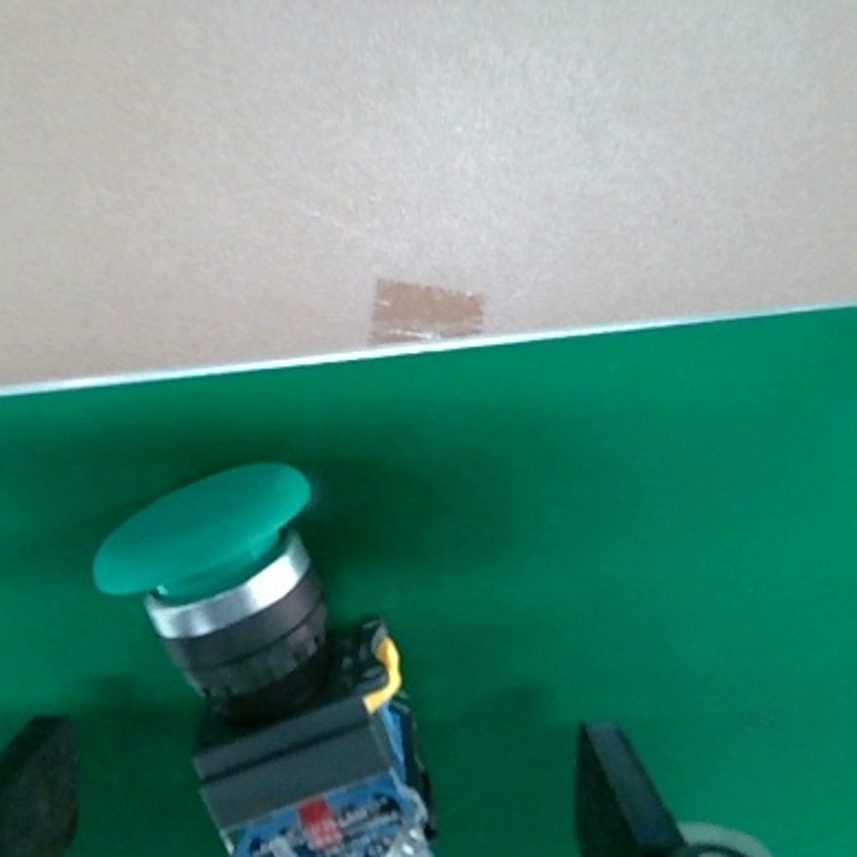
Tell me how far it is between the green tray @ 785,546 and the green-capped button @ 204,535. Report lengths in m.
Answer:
0.111 metres.
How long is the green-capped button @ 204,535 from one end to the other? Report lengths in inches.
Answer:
1.7 inches.
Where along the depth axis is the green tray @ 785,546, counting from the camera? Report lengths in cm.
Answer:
16.5 centimetres.
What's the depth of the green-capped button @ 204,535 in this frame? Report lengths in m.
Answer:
0.155 metres.
